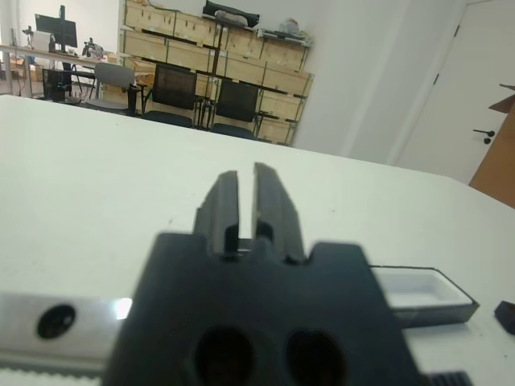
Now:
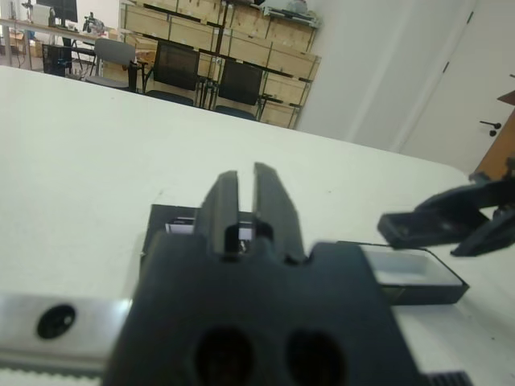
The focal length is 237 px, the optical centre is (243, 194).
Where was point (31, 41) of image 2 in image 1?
[31, 66]
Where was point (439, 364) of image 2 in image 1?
hidden
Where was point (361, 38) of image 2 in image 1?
[352, 55]
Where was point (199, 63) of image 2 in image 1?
[197, 84]
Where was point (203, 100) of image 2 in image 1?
[201, 119]
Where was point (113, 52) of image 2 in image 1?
[113, 76]
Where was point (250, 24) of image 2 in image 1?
[245, 45]
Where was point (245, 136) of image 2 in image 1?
[245, 155]
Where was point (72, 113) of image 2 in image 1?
[74, 139]
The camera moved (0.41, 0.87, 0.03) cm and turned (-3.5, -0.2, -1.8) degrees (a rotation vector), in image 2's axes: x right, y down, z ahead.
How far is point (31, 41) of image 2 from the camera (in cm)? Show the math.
In image 1: (31, 66)
Lens distortion: too large to triangulate
Estimated depth ≈ 262.2 cm
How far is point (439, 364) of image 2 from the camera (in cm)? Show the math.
In image 1: hidden, so can't triangulate
Estimated depth ≈ 14.8 cm
